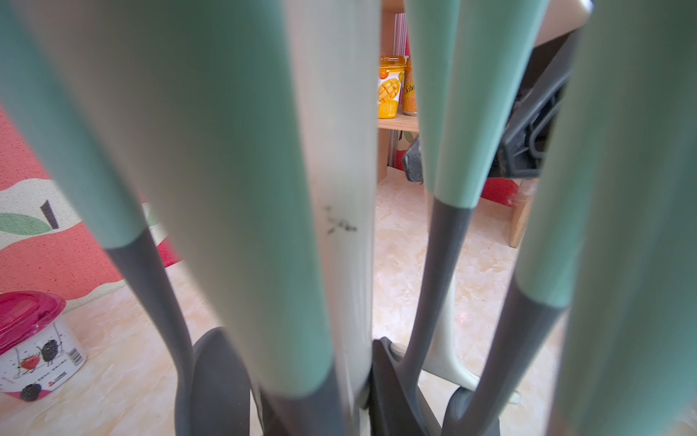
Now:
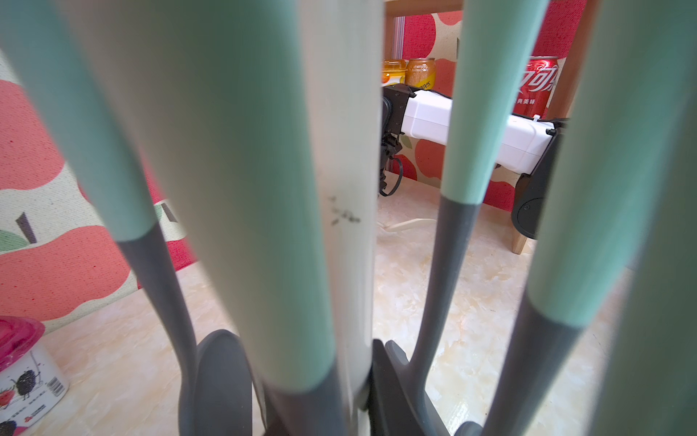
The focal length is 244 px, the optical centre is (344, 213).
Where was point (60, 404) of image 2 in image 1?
[79, 372]
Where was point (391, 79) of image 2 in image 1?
[390, 75]
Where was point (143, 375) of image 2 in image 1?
[153, 350]
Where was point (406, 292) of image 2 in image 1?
[401, 282]
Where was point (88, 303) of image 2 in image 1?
[104, 286]
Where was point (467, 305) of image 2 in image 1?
[460, 295]
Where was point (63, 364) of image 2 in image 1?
[82, 338]
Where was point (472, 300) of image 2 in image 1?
[465, 290]
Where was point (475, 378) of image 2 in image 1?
[462, 362]
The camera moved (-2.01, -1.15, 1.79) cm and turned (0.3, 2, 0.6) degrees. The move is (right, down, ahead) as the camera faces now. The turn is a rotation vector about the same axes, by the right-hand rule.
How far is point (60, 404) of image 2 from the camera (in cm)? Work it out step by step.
In image 1: (79, 372)
Lens distortion: small, but non-square pixels can throw off triangulation
Estimated depth ≈ 30.0 cm
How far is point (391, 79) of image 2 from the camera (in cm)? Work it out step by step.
In image 1: (390, 75)
Lens distortion: small, but non-square pixels can throw off triangulation
Estimated depth ≈ 50.0 cm
